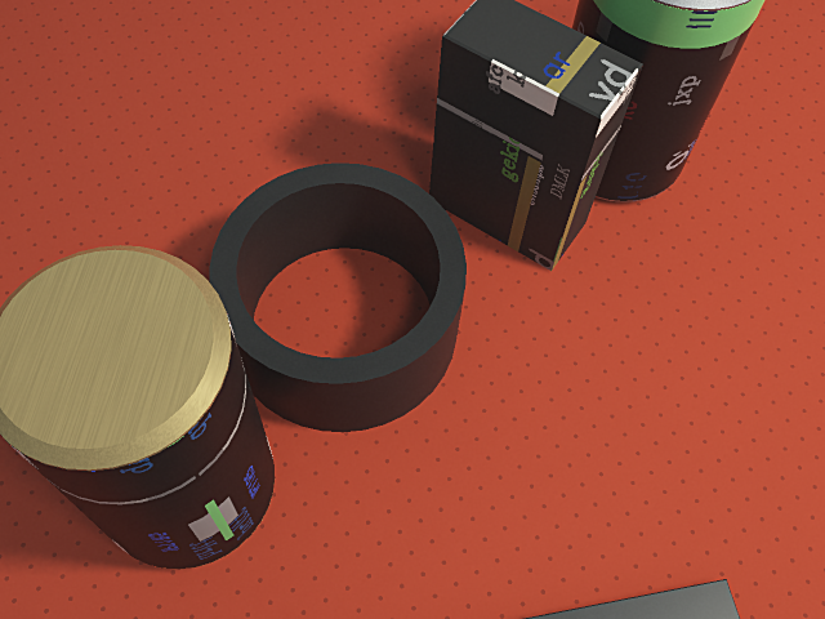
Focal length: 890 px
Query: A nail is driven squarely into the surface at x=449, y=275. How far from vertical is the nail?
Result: approx. 0 deg
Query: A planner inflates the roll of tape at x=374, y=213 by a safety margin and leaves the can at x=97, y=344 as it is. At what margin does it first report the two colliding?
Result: approx. 8 millimeters
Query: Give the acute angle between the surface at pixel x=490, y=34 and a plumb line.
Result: approx. 90 deg
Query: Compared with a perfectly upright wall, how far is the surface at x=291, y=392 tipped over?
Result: approx. 0 deg
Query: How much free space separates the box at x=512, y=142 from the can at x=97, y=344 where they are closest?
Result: approx. 129 millimeters
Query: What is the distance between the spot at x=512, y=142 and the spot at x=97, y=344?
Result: approx. 176 millimeters
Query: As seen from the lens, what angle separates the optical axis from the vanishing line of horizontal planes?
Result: approx. 62 deg
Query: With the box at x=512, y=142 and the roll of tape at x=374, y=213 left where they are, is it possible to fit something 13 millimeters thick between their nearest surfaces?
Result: yes
